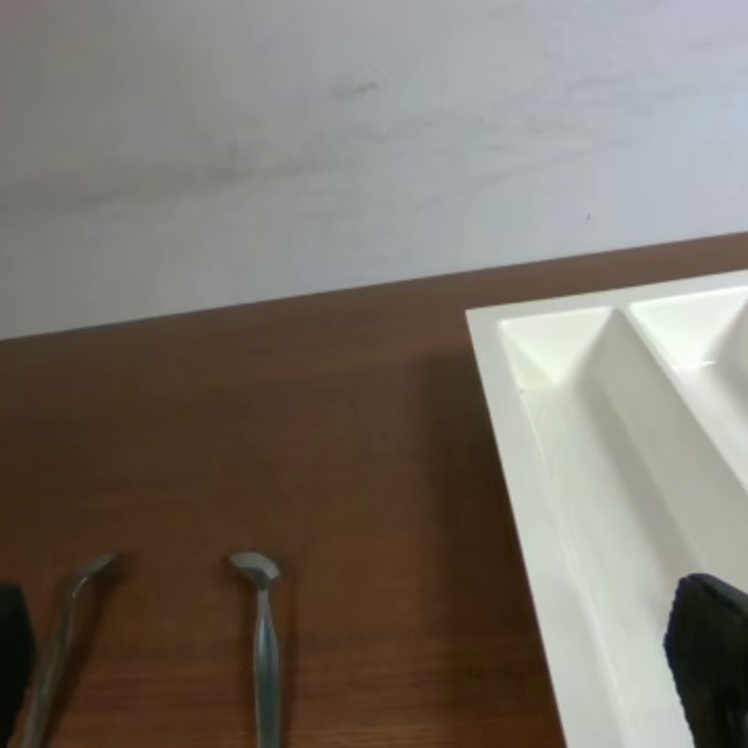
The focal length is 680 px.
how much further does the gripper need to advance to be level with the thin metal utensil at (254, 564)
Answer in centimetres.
Looks like 18.8 centimetres.
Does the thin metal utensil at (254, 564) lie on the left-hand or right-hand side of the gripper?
That's left.
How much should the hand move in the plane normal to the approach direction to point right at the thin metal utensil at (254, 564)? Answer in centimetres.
It's 5.0 centimetres to the left and 15.8 centimetres down in the gripper's frame.
